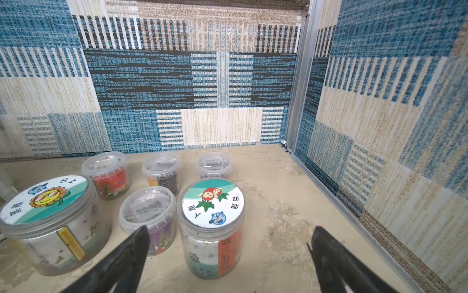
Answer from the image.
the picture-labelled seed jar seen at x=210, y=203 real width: 0.073 m
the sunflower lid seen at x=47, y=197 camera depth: 0.197 m
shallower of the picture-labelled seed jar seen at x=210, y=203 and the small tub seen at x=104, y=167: the picture-labelled seed jar
